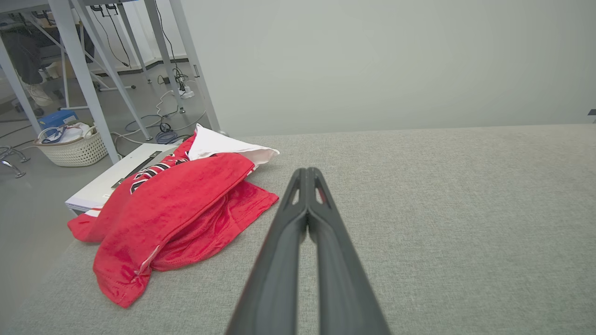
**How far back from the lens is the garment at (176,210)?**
The estimated depth of the garment at (176,210) from the camera is 243 mm.

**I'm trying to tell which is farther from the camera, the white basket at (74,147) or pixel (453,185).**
Between the white basket at (74,147) and pixel (453,185), the object deeper in the scene is the white basket at (74,147).

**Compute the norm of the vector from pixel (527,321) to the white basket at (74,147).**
The real-world distance between pixel (527,321) and the white basket at (74,147) is approximately 1521 mm.

